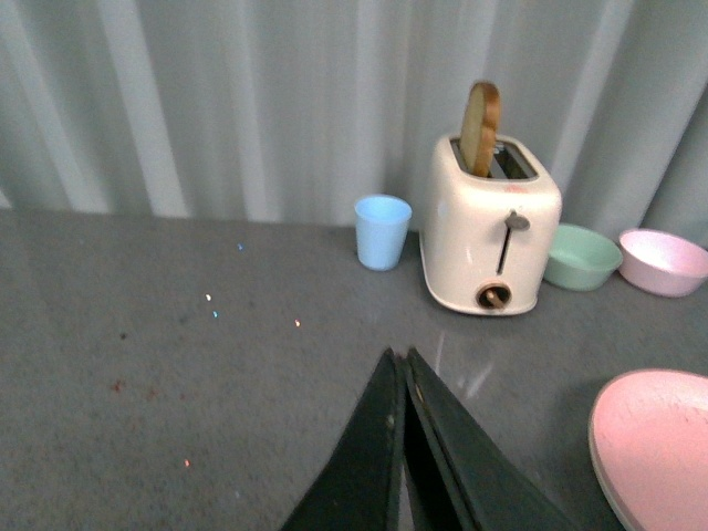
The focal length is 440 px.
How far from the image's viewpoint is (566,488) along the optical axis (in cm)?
35.8

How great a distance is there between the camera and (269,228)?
727mm

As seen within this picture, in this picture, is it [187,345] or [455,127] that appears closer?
[187,345]

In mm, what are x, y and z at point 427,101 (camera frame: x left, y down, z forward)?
(-106, -243, 627)

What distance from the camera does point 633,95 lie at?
0.597 metres

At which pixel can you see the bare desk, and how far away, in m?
[167,366], 0.457 m

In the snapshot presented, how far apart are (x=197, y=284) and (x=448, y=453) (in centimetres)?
56.3

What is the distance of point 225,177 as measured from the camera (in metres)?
0.712

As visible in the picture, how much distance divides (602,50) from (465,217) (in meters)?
0.313

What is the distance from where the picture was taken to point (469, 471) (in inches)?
2.49

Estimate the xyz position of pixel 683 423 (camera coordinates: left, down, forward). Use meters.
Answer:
(-0.309, 0.141, 0.410)

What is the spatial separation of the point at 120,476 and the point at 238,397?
115mm

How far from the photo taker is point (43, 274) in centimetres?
59.2

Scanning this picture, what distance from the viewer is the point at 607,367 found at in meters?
0.477

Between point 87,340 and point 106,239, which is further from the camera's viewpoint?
point 106,239

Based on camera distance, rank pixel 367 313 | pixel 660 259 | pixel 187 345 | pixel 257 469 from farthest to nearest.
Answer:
pixel 660 259 → pixel 367 313 → pixel 187 345 → pixel 257 469

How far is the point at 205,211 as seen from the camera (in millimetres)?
746

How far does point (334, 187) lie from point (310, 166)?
0.165 feet
